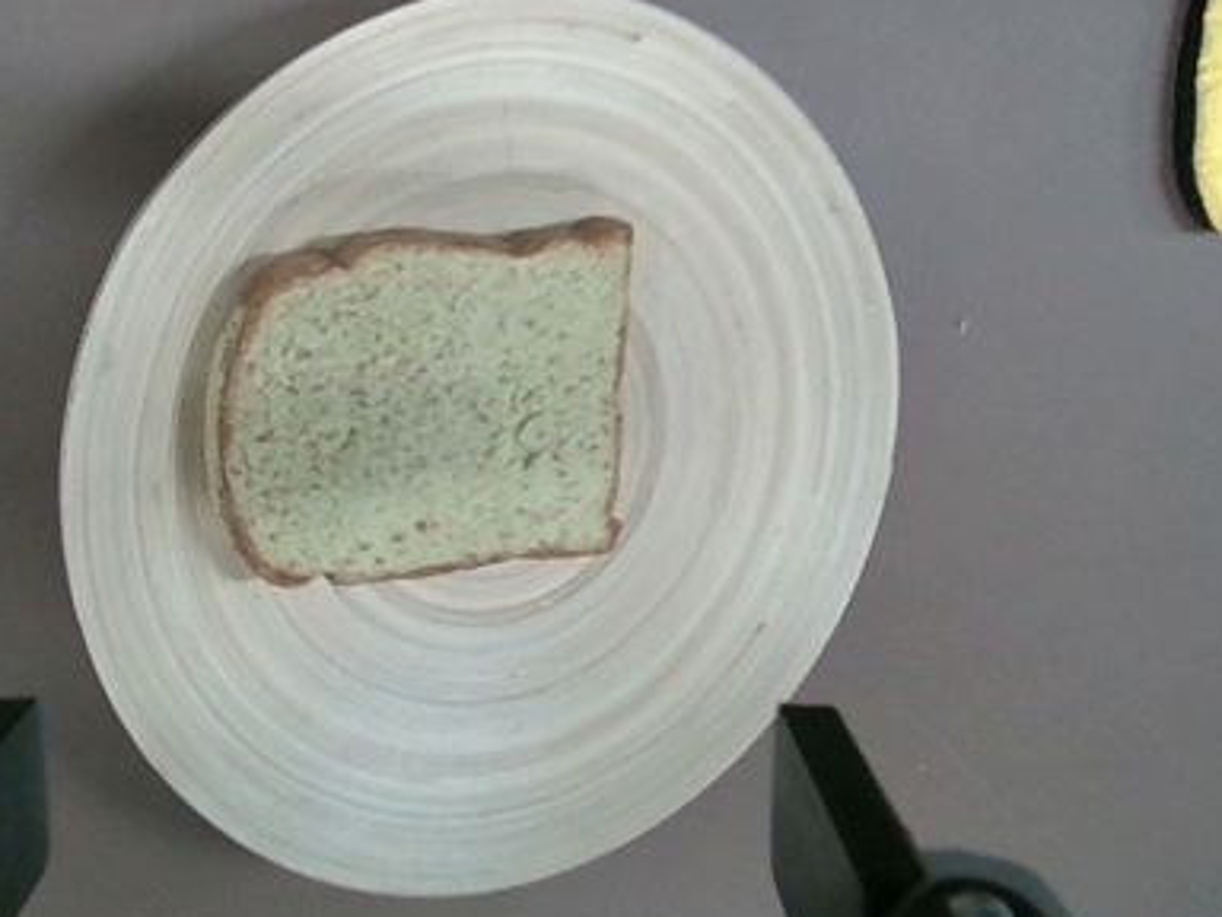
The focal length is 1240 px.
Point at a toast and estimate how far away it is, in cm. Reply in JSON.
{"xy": [421, 402], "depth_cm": 38.9}
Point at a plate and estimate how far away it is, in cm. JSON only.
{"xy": [765, 332], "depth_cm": 45.3}
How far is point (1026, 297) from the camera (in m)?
0.549
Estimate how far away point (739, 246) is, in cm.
43.9
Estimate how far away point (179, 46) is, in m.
0.375
